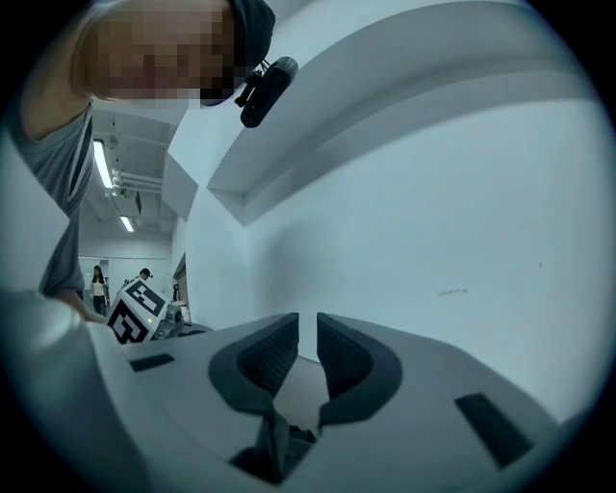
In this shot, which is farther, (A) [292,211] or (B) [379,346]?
(A) [292,211]

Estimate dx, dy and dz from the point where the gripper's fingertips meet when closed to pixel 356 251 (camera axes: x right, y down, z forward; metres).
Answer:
(0.102, -0.038, 0.165)

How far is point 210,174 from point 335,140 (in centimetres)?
43.9

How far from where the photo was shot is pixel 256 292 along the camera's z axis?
48.6 cm

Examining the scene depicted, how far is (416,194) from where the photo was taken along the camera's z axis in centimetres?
20.5

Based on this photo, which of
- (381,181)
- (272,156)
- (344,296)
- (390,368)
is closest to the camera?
(390,368)

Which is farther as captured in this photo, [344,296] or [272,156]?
[272,156]

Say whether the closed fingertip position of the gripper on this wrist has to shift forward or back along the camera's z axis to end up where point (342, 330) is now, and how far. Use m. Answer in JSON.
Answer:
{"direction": "back", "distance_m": 0.027}

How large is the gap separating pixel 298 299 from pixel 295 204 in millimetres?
252

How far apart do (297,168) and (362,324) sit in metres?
0.405

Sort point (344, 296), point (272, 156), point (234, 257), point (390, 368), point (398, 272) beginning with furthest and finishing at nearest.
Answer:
point (234, 257) > point (272, 156) > point (344, 296) > point (398, 272) > point (390, 368)

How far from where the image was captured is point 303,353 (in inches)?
13.22

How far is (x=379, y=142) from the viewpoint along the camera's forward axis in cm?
24.2

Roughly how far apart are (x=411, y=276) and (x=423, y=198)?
0.430ft

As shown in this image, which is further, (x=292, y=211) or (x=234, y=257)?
(x=234, y=257)

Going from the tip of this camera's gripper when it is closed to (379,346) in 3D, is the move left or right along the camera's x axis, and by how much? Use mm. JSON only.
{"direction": "right", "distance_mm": 44}

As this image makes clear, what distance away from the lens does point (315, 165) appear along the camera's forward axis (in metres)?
0.345

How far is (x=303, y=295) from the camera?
13.76 inches

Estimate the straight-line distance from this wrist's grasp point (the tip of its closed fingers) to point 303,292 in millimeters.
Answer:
252

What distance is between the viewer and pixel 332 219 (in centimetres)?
30.9

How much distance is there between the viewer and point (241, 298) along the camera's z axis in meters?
0.481

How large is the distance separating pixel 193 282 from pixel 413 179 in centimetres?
61.8

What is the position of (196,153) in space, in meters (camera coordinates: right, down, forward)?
(-0.450, -0.369, 0.448)

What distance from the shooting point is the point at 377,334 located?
0.235ft

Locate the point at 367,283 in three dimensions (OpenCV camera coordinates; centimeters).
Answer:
(11.1, 7.3, 25.4)

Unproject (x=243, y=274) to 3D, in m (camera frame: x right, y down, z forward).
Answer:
(-0.241, 0.115, 0.511)

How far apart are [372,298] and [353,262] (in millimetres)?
75
